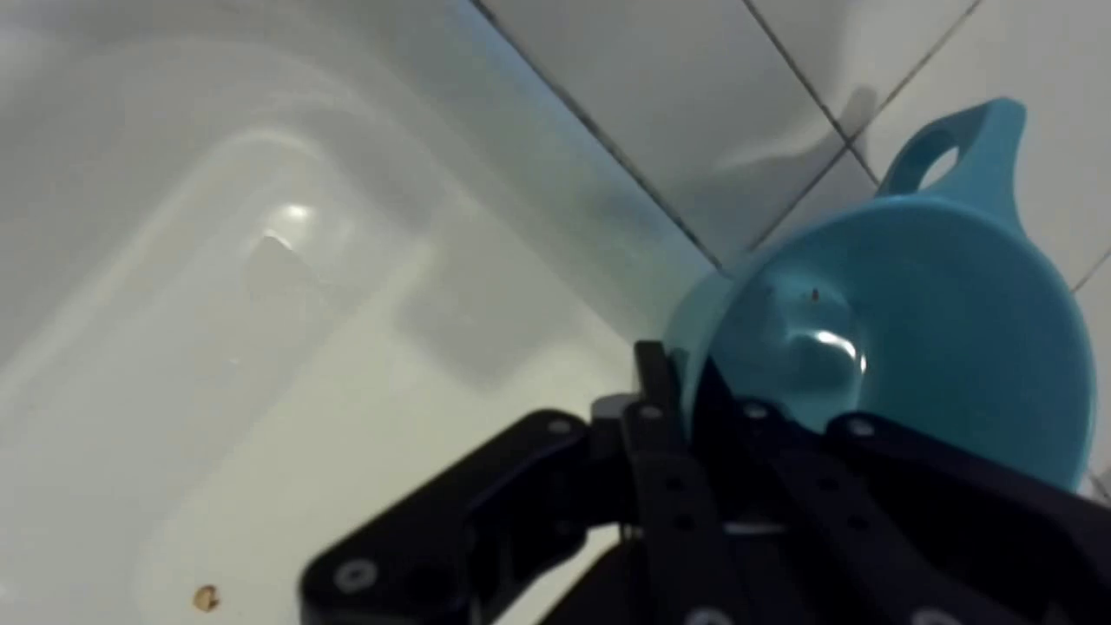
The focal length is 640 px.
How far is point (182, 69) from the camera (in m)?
0.302
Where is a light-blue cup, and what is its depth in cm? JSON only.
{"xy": [900, 318], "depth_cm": 17.7}
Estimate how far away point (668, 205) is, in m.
0.185
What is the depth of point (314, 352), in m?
0.358
